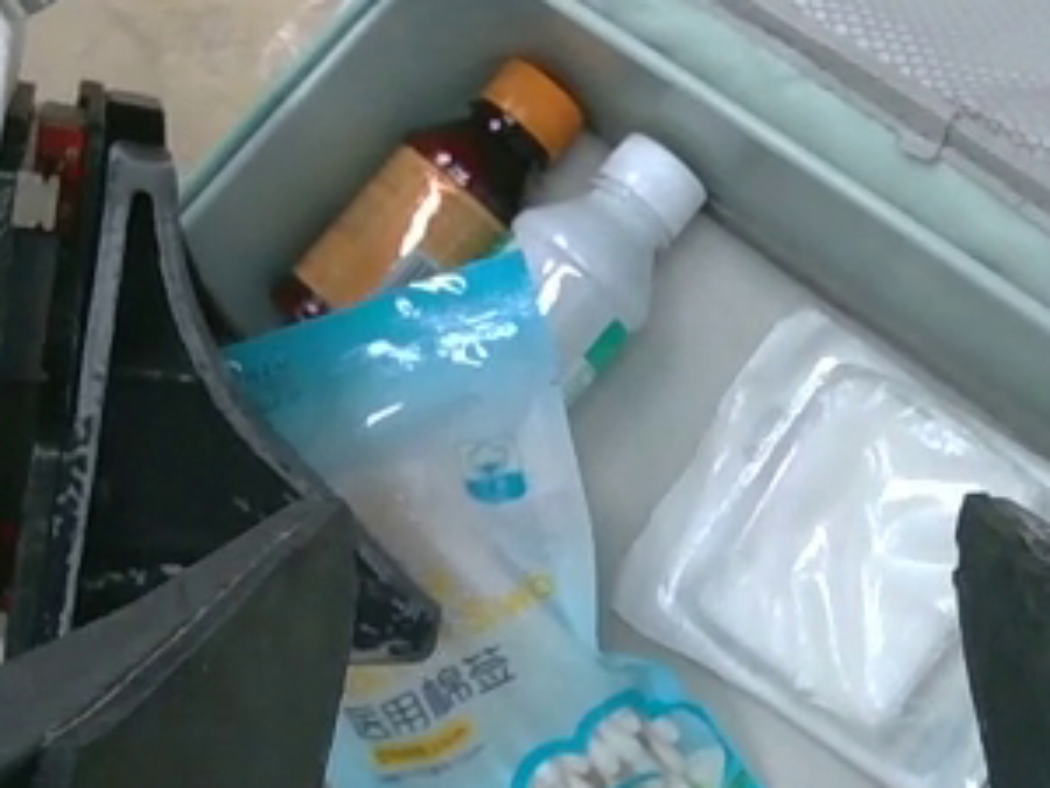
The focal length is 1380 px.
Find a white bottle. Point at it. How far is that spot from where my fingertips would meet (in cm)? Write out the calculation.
Where the fingertips would meet: at (648, 531), depth ~ 14.9 cm
White bottle: at (589, 246), depth ~ 36.9 cm
Ahead = object depth - fingertip depth = 36.9 - 14.9 = 22.0 cm
Right of the fingertips ~ -1.8 cm
Down from the fingertips ~ -4.9 cm
Total distance = sqrt(ahead**2 + right**2 + down**2) = sqrt(22.0**2 + (-1.8)**2 + (-4.9)**2) = 22.6 cm
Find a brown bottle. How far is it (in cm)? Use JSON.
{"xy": [435, 211], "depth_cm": 38.0}
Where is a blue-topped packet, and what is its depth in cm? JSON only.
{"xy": [530, 782], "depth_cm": 33.0}
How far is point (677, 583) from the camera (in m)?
0.367
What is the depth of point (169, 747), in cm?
9.4
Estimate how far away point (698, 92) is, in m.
0.340
